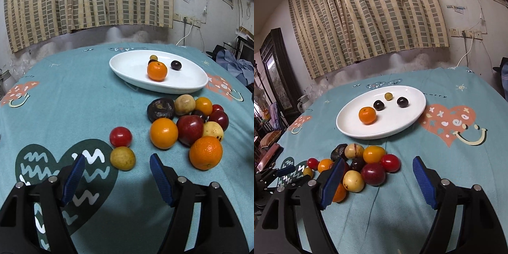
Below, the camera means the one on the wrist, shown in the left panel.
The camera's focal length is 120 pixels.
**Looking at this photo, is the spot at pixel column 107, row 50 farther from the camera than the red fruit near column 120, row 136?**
Yes

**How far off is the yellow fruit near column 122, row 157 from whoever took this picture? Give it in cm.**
12.6

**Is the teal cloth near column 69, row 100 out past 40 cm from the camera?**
No

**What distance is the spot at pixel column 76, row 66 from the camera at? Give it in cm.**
33.0

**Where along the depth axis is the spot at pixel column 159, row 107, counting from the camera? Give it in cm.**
17.6

